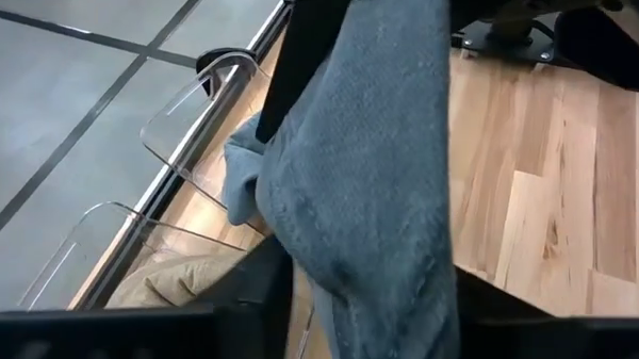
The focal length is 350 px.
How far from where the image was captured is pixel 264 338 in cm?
6.3

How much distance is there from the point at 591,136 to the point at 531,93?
0.098m

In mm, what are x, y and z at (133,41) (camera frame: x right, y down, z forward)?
(-1112, -828, 2053)

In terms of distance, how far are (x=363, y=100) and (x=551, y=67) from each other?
59.3cm

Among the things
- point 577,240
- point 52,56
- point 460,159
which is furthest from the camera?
point 52,56

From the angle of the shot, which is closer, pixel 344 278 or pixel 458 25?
pixel 344 278

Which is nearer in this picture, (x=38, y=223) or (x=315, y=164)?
(x=315, y=164)

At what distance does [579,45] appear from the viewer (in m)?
0.118

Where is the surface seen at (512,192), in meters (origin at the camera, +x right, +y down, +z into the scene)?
(0.241, 0.016, 0.429)

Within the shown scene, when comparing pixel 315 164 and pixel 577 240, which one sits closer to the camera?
pixel 315 164

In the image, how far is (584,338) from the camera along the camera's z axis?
0.038 metres

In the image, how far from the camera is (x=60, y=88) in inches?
73.93

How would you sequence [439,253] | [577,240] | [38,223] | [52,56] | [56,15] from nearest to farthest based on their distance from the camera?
[439,253], [577,240], [38,223], [52,56], [56,15]

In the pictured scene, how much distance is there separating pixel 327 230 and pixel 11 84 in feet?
8.542

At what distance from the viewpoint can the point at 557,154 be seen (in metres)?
0.450

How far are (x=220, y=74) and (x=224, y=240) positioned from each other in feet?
0.890

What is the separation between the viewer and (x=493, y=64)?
0.541 m

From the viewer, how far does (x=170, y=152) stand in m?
0.480

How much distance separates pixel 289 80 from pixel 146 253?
1.361 ft

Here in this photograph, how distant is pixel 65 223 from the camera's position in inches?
56.77

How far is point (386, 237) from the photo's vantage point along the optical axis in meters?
0.064

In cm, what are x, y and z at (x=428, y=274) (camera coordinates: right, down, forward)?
(1.9, 1.7, 6.1)

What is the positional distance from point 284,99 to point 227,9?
94.12 inches
